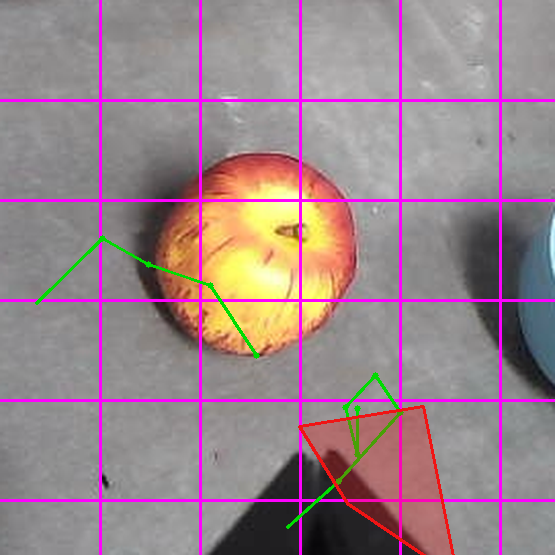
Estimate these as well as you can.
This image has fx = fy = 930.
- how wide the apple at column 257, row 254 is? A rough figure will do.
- about 7 cm
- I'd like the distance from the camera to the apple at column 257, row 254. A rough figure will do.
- about 33 cm
